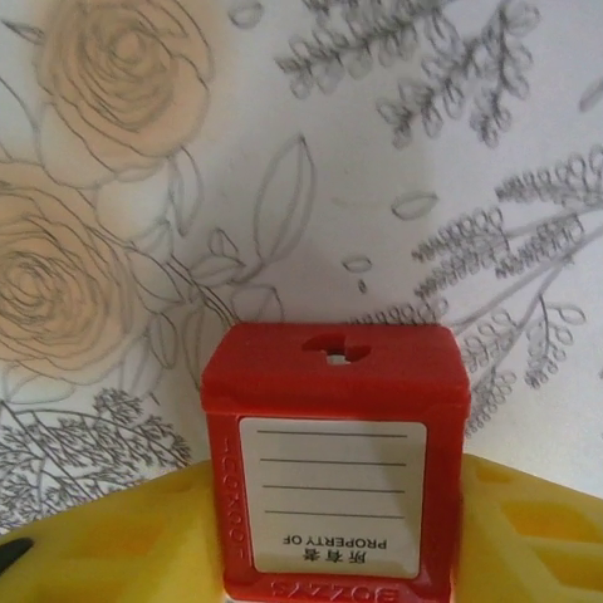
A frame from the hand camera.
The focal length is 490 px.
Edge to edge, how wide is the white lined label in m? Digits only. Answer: 0.028
